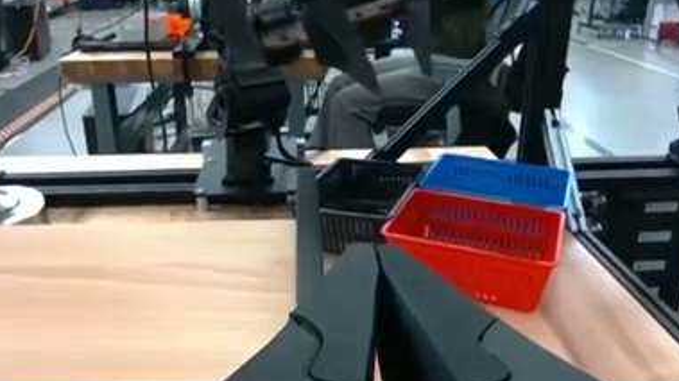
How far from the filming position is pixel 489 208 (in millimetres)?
610

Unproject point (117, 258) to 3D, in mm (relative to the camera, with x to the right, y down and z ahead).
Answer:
(-119, 36, 308)

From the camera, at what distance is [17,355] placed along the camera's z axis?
0.774 ft

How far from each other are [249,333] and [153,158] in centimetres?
66.4

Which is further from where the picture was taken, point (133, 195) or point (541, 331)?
point (133, 195)

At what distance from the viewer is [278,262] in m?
0.309

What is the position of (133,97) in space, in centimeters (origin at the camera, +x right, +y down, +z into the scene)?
(-73.0, -33.0, 202.9)

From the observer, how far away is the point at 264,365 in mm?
63

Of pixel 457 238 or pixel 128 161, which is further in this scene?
pixel 128 161

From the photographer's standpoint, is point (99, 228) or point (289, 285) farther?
point (99, 228)

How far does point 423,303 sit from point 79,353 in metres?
0.204

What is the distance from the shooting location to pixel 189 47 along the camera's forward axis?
1.766 metres

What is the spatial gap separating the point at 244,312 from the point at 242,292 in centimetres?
1.6

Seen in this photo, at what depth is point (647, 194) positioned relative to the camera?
2.581ft

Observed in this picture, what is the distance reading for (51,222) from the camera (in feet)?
2.237

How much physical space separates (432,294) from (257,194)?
2.115ft

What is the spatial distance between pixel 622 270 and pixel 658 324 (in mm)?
91

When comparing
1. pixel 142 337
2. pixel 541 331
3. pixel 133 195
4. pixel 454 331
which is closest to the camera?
pixel 454 331

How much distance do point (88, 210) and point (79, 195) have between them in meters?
0.026

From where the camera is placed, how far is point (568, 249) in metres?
0.638

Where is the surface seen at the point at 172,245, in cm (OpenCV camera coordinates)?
(-9.3, 3.1, 32.3)

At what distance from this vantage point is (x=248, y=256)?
0.312 metres

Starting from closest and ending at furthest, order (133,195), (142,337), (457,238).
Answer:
(142,337), (457,238), (133,195)
